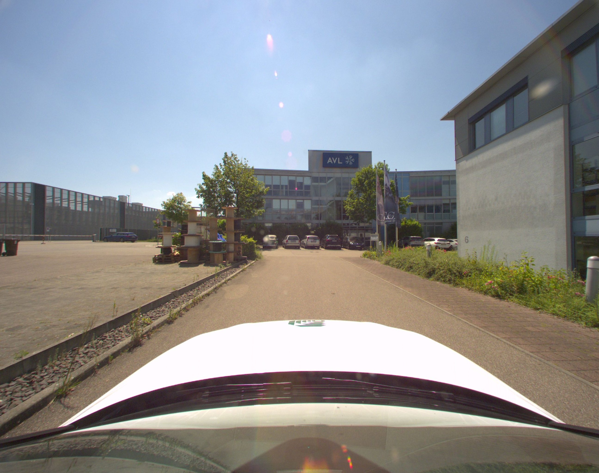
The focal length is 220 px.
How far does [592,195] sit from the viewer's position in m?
7.83

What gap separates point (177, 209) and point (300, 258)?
74.7 ft

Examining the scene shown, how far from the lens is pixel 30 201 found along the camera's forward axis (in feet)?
115

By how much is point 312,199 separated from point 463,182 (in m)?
23.2

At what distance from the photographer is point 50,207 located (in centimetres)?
3757

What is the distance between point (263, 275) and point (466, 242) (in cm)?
1195

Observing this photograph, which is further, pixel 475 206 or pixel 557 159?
pixel 475 206

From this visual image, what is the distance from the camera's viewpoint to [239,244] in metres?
12.3

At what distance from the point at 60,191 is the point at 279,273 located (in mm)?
51788

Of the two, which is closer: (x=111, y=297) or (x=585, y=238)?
(x=111, y=297)

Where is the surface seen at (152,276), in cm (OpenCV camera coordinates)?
(-514, 138, 762)

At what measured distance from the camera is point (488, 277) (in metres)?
5.76

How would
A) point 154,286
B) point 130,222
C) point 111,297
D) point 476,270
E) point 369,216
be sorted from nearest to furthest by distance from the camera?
point 111,297 → point 154,286 → point 476,270 → point 369,216 → point 130,222

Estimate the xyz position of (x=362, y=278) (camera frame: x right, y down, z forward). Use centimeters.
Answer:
(205, 150, 783)

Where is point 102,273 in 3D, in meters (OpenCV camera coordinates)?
(-7.14, 1.35, 7.94)

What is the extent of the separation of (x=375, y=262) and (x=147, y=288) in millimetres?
10721

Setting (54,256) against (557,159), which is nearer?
(557,159)

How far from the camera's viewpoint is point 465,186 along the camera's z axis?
1306 cm

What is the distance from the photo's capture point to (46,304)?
435 cm

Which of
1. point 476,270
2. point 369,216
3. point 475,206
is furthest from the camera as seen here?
point 369,216

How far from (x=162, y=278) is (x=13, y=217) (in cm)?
4910

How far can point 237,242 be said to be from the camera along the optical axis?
456 inches

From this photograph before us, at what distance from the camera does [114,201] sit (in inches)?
1992
